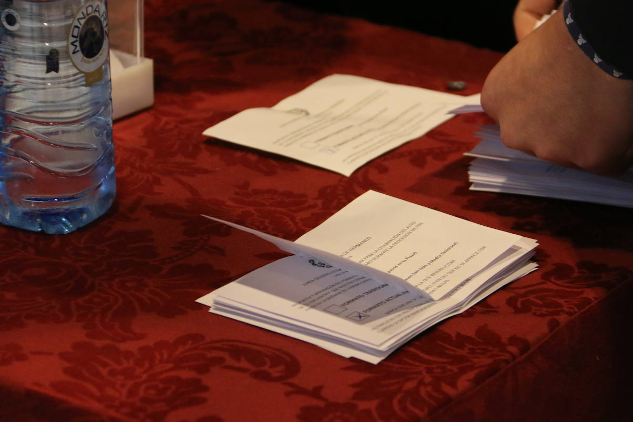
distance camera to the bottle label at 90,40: 78.6 centimeters.
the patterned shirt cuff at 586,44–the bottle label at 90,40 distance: 31.5 centimeters.
